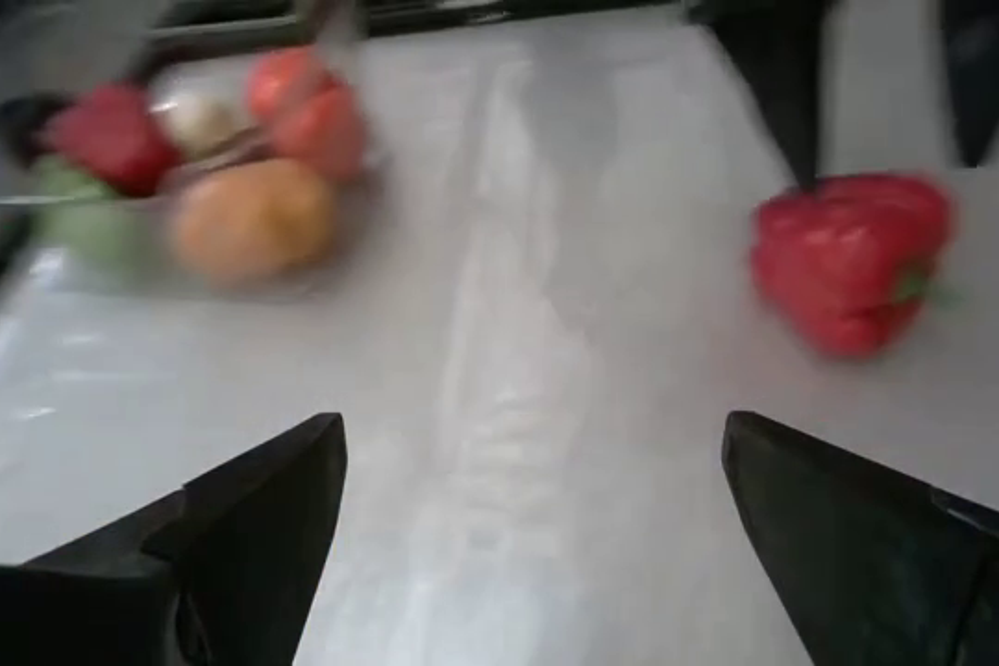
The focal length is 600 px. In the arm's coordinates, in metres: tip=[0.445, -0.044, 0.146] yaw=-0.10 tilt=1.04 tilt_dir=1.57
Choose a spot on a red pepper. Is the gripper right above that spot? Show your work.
Red pepper: at (853, 237)
Spot straight below the gripper: (572, 634)
Gap right in the picture ≈ 0.122 m
Gap up in the picture ≈ 0.119 m
Picture right, in the arm's axes = (cos(yaw), sin(yaw)) = (cos(-0.10), sin(-0.10)) = (0.995, -0.100)
Picture up, in the arm's axes = (-sin(yaw), cos(yaw)) = (0.100, 0.995)
Move = gap right × picture right + gap up × picture up = 0.122 × (0.995, -0.100) + 0.119 × (0.100, 0.995) = (0.133, 0.106) m
New position = tip + move = (0.445, -0.044) + (0.133, 0.106) = (0.578, 0.062) m
Length of the move = √(0.133² + 0.106²) = 0.170 m
Lined up (within 0.02 m)? 0.170 ≥ 0.02, so no
